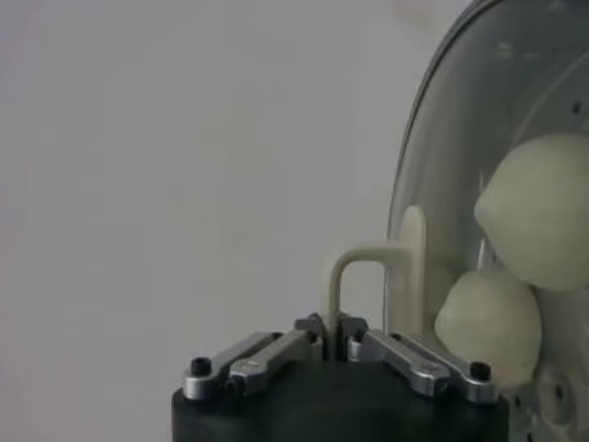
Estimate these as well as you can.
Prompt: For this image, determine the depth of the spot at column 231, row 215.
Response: Around 51.7cm.

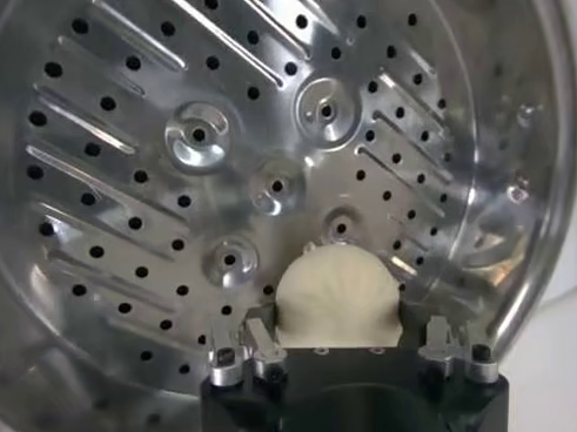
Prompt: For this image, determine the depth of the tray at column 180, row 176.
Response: Around 21.2cm.

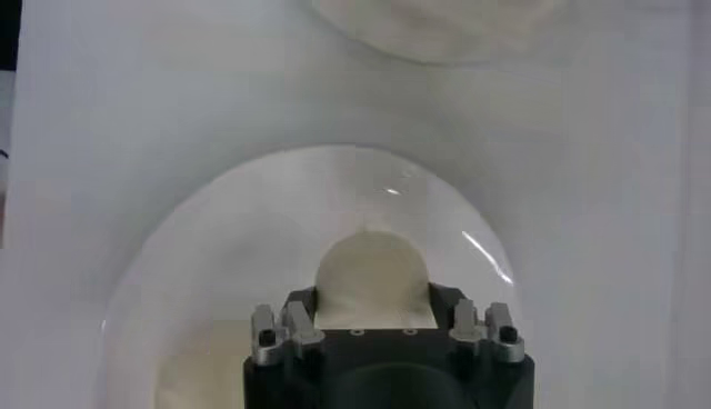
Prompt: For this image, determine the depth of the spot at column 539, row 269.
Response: Around 33.1cm.

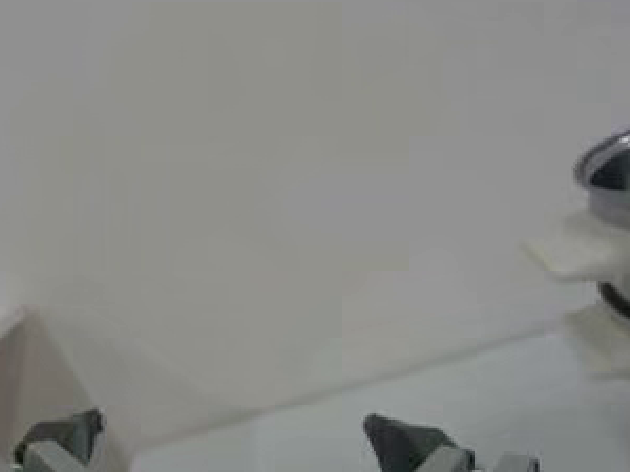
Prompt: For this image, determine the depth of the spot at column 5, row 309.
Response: Around 71.4cm.

